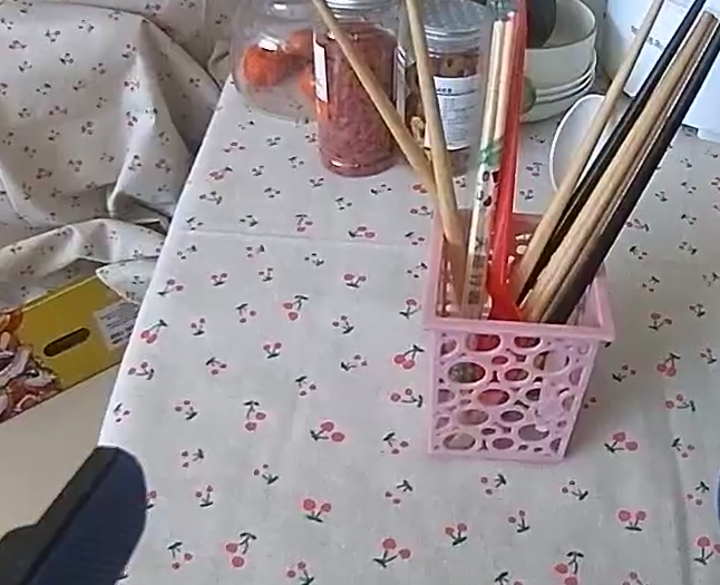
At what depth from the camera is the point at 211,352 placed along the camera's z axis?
1.262 ft

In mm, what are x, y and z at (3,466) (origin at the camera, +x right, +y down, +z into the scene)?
(-404, 197, 682)

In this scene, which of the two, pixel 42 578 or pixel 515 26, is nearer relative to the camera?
pixel 42 578

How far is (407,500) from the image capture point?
316mm

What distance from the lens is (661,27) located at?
47.8 cm

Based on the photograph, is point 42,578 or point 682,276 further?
point 682,276

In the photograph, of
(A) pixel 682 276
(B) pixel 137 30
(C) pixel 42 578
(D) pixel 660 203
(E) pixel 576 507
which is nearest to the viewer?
(C) pixel 42 578

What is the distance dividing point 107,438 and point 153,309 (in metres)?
0.091

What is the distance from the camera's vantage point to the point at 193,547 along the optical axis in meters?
0.300

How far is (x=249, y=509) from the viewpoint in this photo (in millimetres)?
315

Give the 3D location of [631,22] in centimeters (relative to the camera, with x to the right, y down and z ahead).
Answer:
(22.2, -22.4, 50.6)

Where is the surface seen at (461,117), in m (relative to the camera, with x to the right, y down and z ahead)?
(0.069, -0.120, 0.457)

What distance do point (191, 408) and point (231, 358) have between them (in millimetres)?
39

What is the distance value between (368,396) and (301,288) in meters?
0.089

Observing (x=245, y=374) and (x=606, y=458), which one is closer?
(x=606, y=458)

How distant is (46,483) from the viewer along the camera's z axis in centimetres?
67.1

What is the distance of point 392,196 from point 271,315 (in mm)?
132

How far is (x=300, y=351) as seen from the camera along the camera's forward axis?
384 mm

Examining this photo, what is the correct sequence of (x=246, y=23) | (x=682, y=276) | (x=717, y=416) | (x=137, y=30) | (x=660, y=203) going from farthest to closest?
(x=137, y=30), (x=246, y=23), (x=660, y=203), (x=682, y=276), (x=717, y=416)

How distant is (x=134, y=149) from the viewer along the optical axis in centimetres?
63.3

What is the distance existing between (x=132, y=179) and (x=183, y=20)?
0.163m

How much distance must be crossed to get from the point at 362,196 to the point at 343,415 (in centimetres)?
18.2

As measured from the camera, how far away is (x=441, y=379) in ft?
0.952
